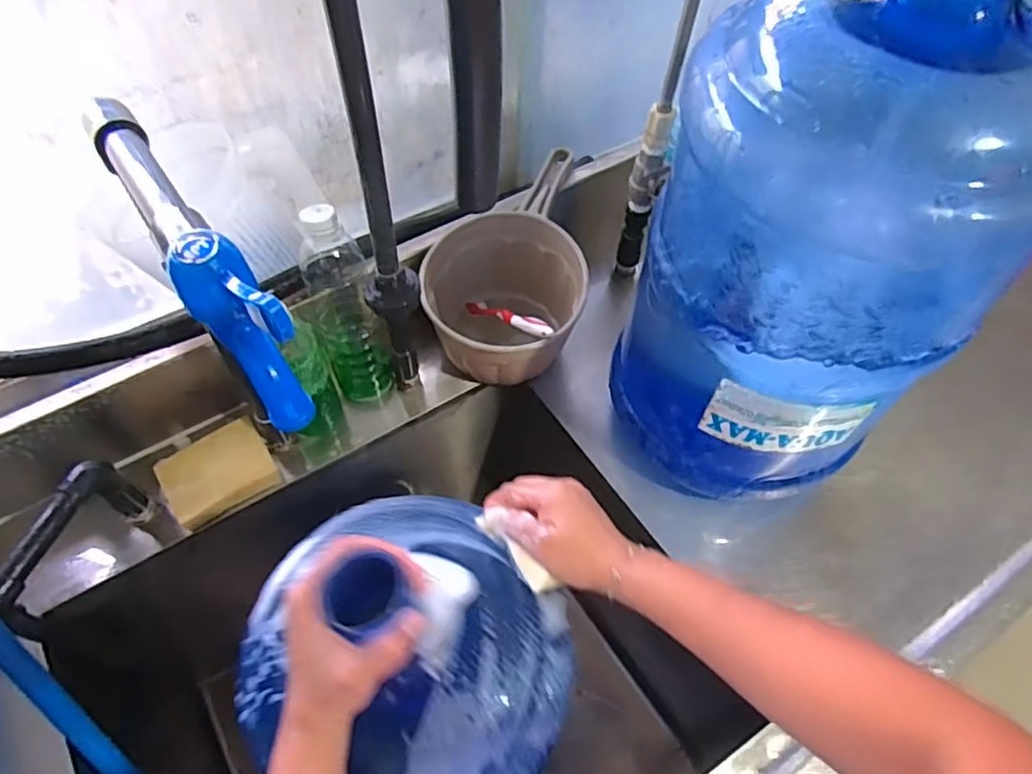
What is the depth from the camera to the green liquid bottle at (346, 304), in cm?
61.7
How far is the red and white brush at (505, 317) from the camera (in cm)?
65.9
